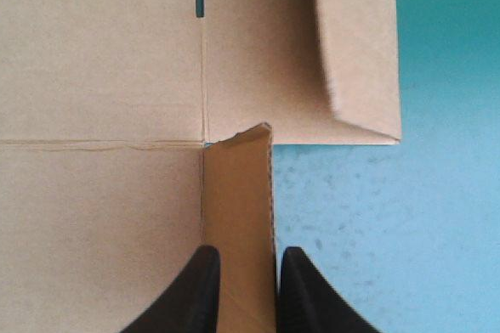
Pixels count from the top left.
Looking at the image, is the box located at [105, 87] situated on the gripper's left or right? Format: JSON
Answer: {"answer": "left"}
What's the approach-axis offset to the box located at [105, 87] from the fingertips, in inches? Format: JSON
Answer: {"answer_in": 3.2}
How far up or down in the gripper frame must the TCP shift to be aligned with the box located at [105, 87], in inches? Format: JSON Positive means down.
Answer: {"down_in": -1.6}
